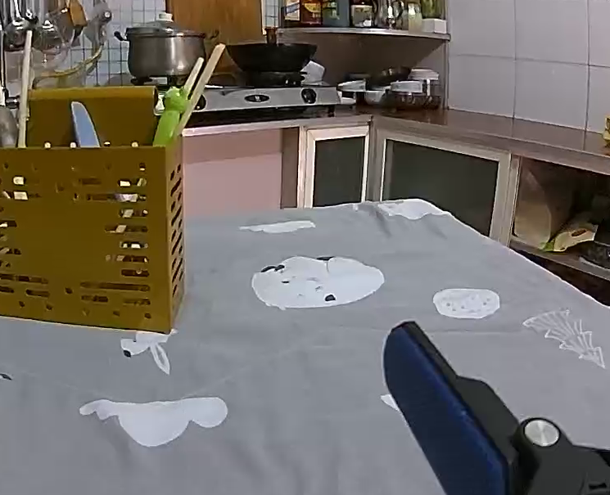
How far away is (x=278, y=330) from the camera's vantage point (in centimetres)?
34.8

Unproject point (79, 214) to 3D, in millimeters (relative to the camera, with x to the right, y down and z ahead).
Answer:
(-147, -20, 306)

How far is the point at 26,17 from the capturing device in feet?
4.174

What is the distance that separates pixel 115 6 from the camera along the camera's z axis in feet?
5.050

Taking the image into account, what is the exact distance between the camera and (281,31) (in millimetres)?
2025

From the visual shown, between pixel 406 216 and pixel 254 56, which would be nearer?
pixel 406 216

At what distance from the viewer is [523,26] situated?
1724 mm

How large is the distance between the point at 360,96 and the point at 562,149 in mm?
1107

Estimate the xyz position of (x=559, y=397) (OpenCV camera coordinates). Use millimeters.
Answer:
(163, 95, 276)

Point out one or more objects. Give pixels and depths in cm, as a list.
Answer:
- grey table (303,378): 29.9 cm
- yellow slotted utensil holder (77,236): 31.1 cm
- knife blade (83,125): 34.2 cm
- green utensil (168,123): 34.8 cm

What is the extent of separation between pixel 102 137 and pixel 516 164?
1254mm

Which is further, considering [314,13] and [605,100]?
[314,13]

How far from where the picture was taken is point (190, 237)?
49.9 cm

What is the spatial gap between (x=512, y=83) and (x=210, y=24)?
4.052 feet

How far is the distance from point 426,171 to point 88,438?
4.918ft

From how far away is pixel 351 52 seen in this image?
2.280m

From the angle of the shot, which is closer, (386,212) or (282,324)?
(282,324)

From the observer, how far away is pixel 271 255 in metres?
0.470
